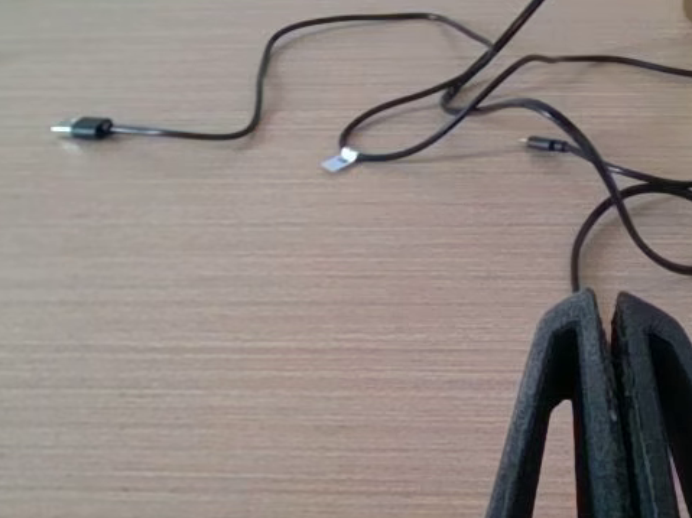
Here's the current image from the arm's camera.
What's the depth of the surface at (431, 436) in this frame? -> 35.3 cm
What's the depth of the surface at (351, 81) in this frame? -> 55.5 cm
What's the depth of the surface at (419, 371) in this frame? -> 37.9 cm
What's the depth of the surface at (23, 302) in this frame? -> 45.1 cm
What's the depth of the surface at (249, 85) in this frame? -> 56.5 cm
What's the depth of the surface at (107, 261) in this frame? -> 46.3 cm
